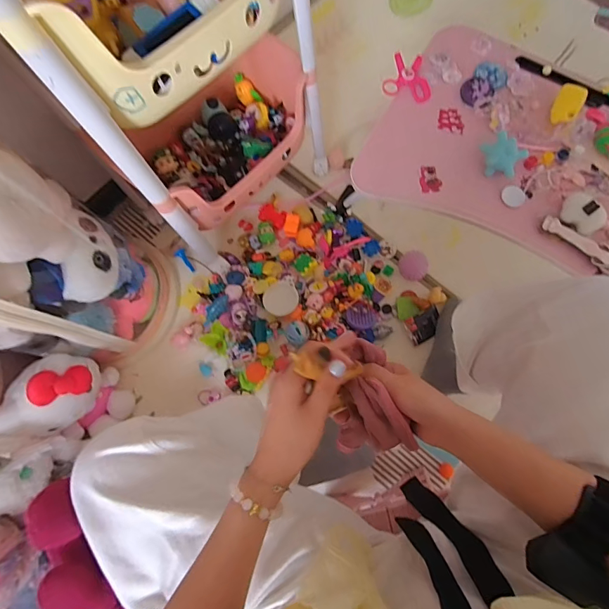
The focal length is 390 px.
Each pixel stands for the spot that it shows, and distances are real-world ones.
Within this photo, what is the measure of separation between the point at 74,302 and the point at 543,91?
0.824m

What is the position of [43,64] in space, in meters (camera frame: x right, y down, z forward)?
(-0.247, -0.232, 0.399)

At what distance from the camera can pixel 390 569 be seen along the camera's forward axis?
401 mm

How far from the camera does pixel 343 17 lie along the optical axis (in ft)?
3.278

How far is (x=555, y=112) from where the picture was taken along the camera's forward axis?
0.603m

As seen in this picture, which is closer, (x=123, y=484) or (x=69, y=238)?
(x=123, y=484)

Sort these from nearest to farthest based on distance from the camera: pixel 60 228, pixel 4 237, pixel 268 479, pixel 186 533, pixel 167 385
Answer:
pixel 268 479
pixel 186 533
pixel 4 237
pixel 60 228
pixel 167 385

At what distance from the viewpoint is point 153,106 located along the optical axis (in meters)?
0.524

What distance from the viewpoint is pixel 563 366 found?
38.7cm

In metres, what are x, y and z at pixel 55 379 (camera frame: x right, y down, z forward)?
(-0.391, 0.117, 0.672)

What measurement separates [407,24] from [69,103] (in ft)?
3.048

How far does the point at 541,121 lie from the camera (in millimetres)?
605

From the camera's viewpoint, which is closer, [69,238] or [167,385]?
[69,238]

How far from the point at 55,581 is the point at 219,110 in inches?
32.91

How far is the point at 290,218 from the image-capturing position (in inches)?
34.08

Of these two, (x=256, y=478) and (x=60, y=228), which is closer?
(x=256, y=478)

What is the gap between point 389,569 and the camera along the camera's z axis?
0.401 metres

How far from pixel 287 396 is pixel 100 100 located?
1.306 ft

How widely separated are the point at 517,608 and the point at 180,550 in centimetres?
33.2

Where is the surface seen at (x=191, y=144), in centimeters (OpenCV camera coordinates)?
(-22.7, -33.1, 82.8)

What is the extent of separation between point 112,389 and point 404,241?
0.681 metres

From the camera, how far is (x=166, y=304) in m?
0.854

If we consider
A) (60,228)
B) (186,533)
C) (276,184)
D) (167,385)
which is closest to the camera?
(186,533)
